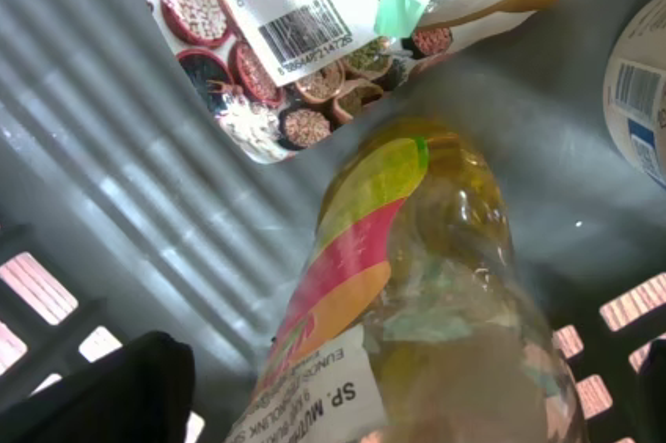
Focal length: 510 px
To center on the barcode label near (308, 30), the arm must translate left.
The vertical component of the barcode label near (308, 30)'s offset from the gripper axis, in the wrist image, is 4.9 centimetres up.
The distance between the lens and the barcode label near (308, 30) is 13.6 centimetres.
